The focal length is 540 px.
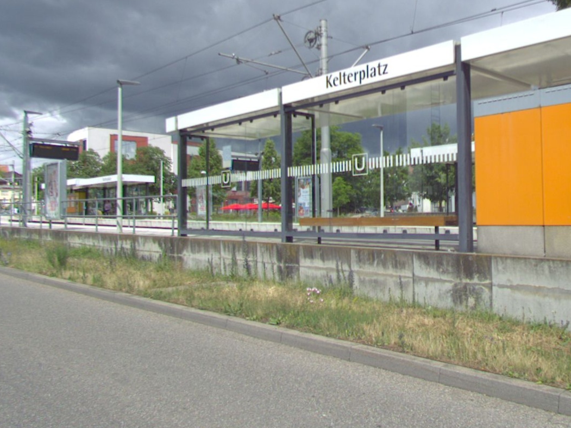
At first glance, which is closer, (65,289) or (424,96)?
(424,96)

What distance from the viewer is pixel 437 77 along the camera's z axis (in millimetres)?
6917

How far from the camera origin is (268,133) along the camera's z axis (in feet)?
41.7

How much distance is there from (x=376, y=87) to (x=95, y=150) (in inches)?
3184

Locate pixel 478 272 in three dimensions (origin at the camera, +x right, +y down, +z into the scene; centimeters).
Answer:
(237, 71, 642)

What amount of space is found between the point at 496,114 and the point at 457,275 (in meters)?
2.01

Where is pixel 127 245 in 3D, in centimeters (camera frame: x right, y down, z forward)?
(-384, 74, 1424)

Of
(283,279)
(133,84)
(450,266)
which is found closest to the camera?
(450,266)

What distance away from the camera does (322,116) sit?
10.4m

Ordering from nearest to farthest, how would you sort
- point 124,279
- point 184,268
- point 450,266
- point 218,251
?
point 450,266, point 124,279, point 218,251, point 184,268

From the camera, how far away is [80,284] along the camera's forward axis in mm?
10522

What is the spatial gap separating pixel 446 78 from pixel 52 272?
8.87 meters

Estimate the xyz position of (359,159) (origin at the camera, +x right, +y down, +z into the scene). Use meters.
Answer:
(1.13, -0.80, 8.12)

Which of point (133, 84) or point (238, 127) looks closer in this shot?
point (238, 127)

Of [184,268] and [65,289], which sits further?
[184,268]

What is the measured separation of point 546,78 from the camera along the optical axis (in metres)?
7.35

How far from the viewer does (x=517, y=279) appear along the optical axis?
19.6 ft

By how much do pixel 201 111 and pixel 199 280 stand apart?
11.1 ft

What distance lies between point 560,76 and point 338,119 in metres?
4.60

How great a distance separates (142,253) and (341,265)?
6945 mm

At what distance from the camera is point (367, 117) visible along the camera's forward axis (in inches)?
413

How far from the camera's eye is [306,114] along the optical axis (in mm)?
9891

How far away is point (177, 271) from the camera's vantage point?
11.9 m
